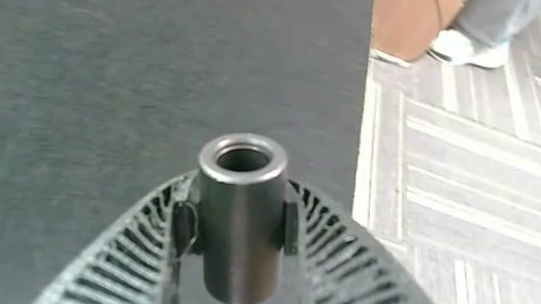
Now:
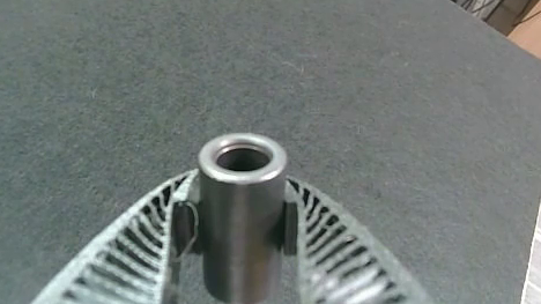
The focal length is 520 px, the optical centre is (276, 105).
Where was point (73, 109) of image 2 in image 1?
out of view
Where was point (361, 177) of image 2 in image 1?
[181, 109]
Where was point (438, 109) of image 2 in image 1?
[255, 25]
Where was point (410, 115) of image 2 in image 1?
[227, 36]
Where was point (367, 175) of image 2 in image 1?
[187, 105]
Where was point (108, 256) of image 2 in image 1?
on the gripper
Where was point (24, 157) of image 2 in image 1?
out of view
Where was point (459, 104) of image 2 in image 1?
[275, 16]
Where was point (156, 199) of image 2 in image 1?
on the gripper
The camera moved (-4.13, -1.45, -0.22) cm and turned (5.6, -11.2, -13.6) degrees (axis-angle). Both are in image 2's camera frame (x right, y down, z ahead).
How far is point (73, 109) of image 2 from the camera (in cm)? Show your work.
In image 1: out of view, so can't triangulate
Estimated depth ~ 23.2 cm
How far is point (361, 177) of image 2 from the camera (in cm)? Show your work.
In image 1: (181, 109)
Lens distortion: small
With the camera's turn undone = (181, 109) rotated by (-5.6, 11.2, 13.6) degrees = (278, 149)
Shift in x = 278 - 361 = -83 px
Pixels from centre = 278 - 276 = 2 px
Depth = (focal length * move right - pixels from centre * move ahead) / shift = (520 * (-4.13) - 2 * (-0.22)) / (-83) = (-2147.6 - (-0.44)) / (-83) = -2147.16 / (-83) = 25.9 cm
